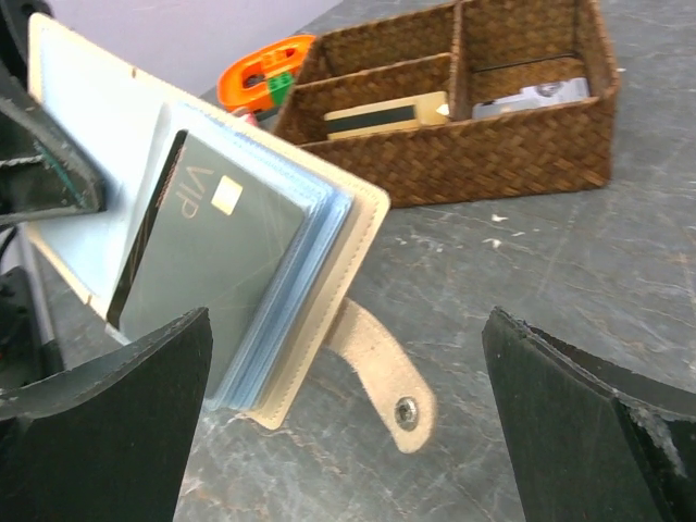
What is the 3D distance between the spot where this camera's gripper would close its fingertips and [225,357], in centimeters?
4.7

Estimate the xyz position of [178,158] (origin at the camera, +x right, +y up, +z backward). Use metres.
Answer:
(-0.057, 0.035, -0.158)

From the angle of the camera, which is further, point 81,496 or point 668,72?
point 668,72

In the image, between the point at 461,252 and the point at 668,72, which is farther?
the point at 668,72

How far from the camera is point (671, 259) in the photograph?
296 millimetres

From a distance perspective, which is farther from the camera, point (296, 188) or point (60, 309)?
point (60, 309)

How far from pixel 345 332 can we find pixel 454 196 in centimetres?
24.7

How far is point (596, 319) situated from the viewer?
11.35 inches

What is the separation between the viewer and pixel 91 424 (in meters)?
0.080

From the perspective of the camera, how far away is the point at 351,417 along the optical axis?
0.988 ft

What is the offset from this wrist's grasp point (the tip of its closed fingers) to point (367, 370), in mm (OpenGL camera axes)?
(6, -18, -3)

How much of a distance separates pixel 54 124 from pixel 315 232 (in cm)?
12.0

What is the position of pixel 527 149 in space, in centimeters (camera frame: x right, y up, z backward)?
(12.7, 7.9, -33.0)

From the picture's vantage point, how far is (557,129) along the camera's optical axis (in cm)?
31.4

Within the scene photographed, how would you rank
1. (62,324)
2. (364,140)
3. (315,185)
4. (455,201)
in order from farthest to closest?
1. (62,324)
2. (455,201)
3. (364,140)
4. (315,185)

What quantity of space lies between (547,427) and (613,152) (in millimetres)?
336

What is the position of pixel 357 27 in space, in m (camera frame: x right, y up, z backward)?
(0.009, 0.235, -0.471)

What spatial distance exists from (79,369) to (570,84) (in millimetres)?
451

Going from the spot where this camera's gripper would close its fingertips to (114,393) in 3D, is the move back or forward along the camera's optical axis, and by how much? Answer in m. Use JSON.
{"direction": "back", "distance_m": 0.062}

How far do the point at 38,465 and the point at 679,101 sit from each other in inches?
18.45

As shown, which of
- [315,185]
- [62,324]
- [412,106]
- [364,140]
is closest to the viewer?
[315,185]

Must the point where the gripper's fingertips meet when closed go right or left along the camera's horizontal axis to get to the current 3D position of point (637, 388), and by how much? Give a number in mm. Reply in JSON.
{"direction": "right", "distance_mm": 52}

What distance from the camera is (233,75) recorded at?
2.013 feet

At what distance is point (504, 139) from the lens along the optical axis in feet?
1.077

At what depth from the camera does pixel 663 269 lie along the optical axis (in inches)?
11.59

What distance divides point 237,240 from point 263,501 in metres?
0.203

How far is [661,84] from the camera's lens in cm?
39.6
